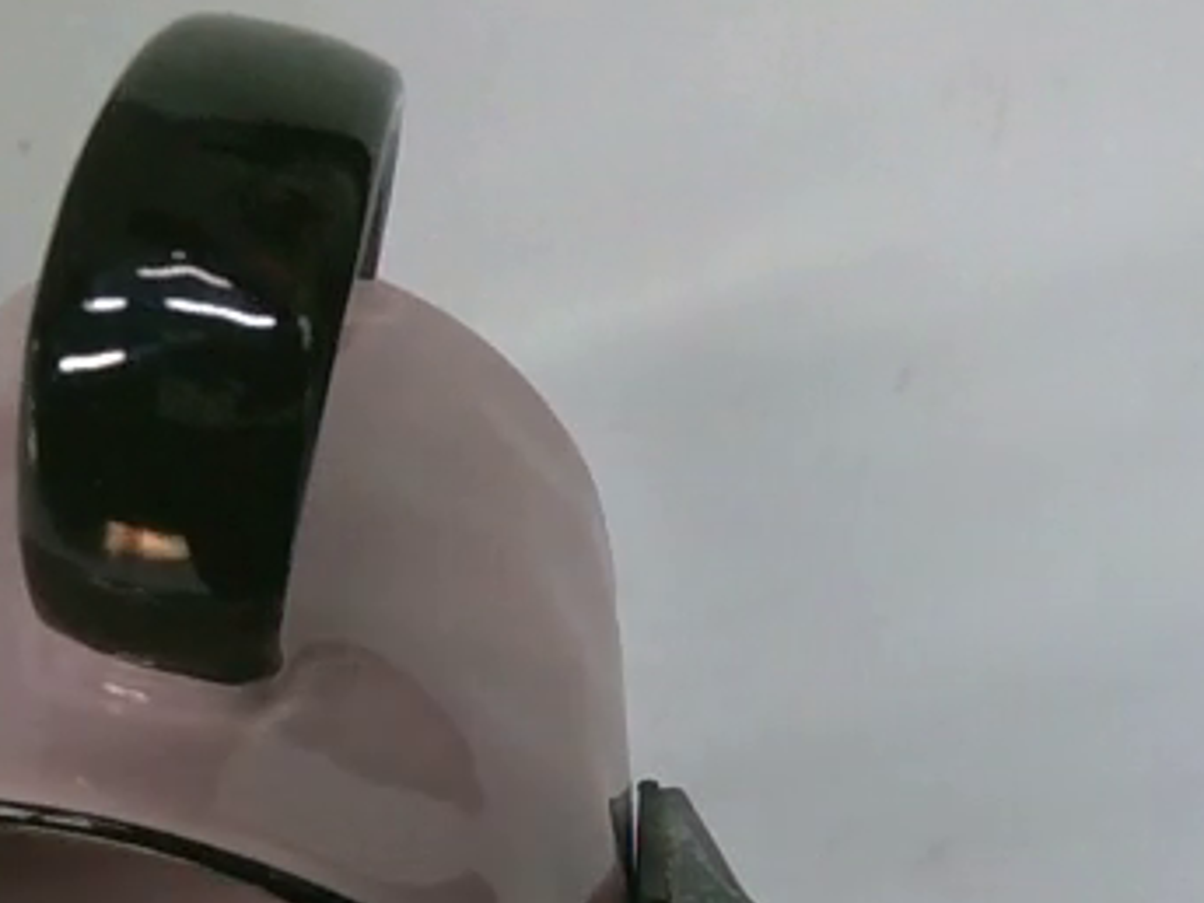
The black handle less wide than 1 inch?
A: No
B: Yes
B
